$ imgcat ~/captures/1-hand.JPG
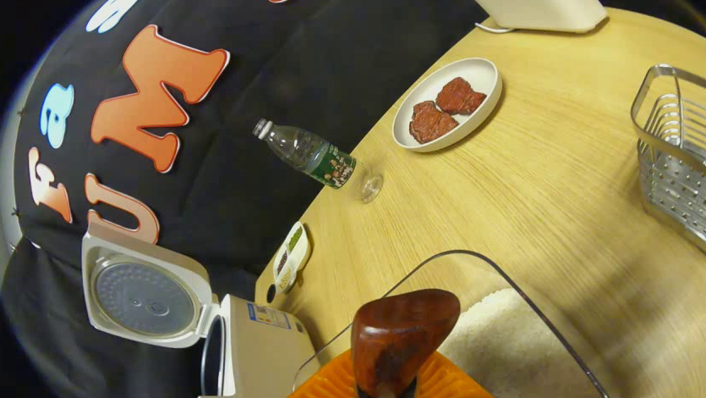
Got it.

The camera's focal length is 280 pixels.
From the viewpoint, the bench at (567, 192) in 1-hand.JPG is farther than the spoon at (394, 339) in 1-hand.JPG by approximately 102mm.
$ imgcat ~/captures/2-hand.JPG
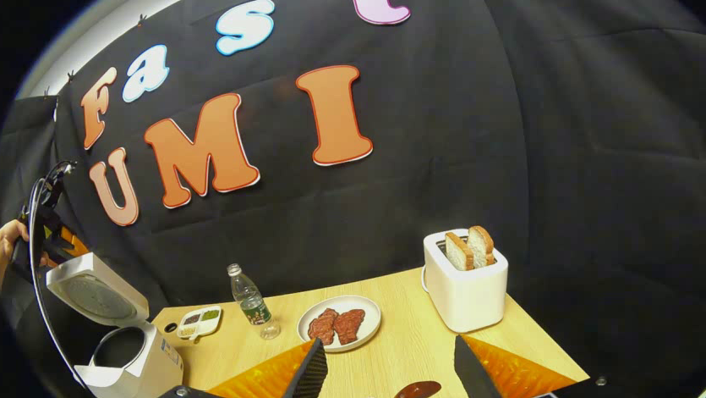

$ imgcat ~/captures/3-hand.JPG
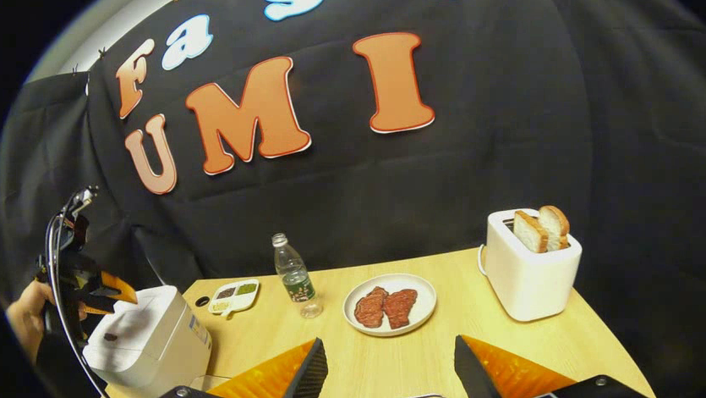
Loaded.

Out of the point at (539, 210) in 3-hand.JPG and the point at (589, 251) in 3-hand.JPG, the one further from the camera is the point at (589, 251) in 3-hand.JPG.
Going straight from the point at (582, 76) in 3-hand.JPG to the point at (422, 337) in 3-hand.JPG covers 878mm.
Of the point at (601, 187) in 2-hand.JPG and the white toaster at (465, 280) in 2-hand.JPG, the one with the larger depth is the point at (601, 187) in 2-hand.JPG.
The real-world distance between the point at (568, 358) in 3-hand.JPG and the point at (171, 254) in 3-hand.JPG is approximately 1160mm.
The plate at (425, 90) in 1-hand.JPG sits 423mm from the camera.
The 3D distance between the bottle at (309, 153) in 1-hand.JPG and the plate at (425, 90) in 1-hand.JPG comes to 238mm.
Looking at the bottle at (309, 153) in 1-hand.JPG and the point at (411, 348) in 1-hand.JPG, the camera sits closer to the point at (411, 348) in 1-hand.JPG.
